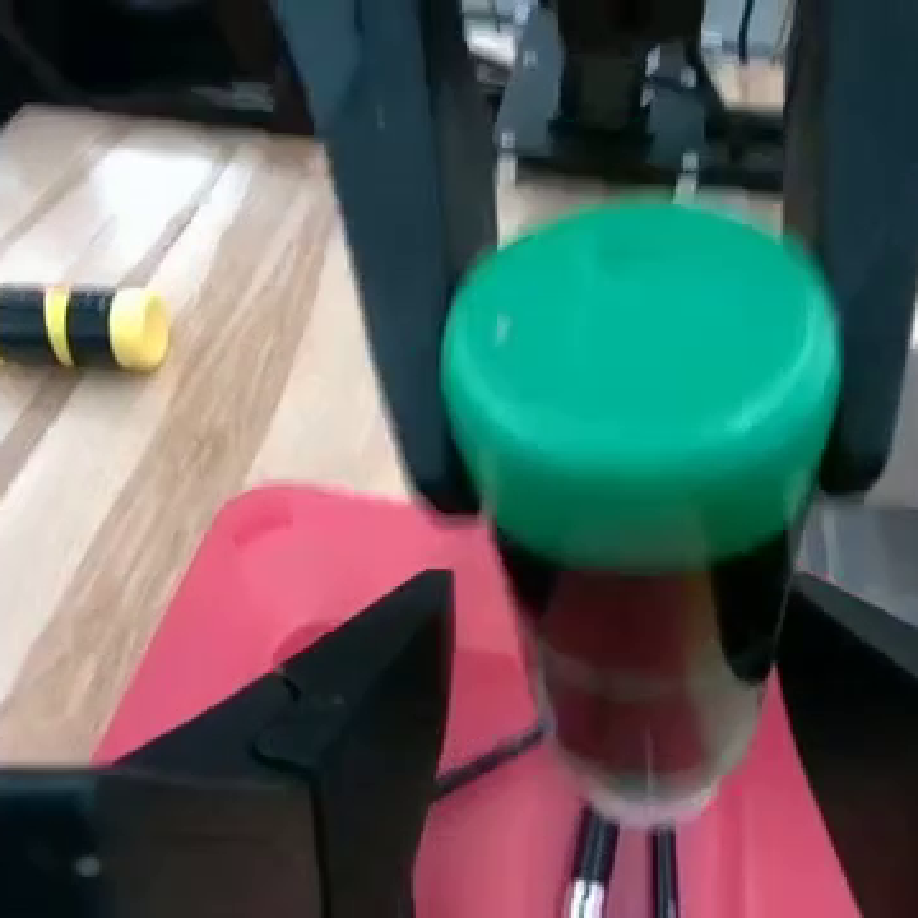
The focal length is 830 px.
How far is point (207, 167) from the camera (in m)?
0.486
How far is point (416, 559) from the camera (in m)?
0.266
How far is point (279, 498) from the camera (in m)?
0.256
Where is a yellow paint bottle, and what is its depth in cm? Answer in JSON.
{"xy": [14, 322], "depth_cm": 35.1}
